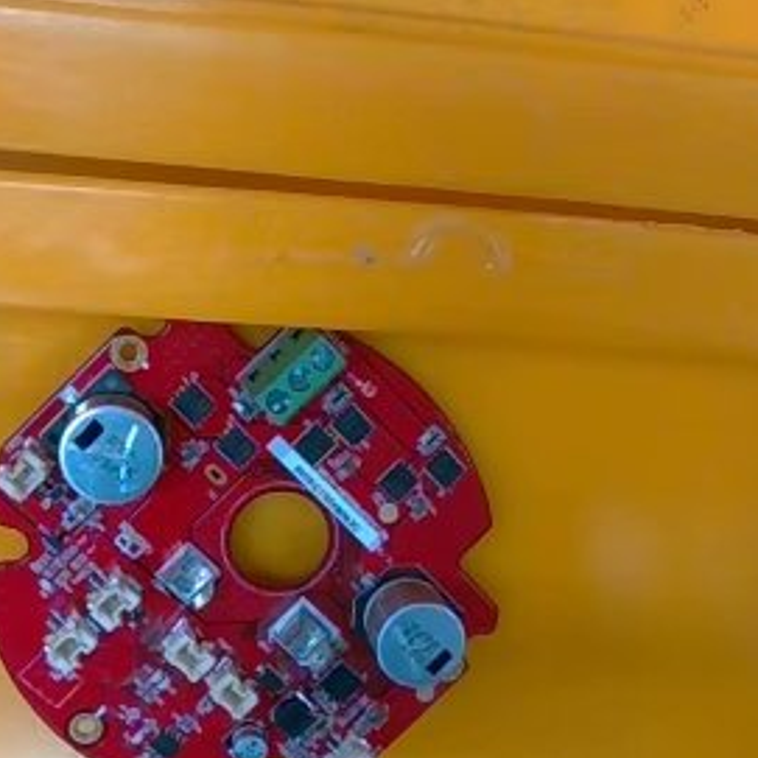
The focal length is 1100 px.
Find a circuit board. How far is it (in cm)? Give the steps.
Location: (130, 611)
Opposite edges: (25, 551), (461, 575)
Span in pixels = √((461 − 25)² + (575 − 551)²) = 437 px
Real span ≈ 8.0 cm
Depth = focal length × real span / span in pixels = 1100 × 8.0 / 437 = 20.1 cm
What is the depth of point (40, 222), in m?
0.12
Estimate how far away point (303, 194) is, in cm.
12.2
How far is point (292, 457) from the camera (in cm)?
19.7
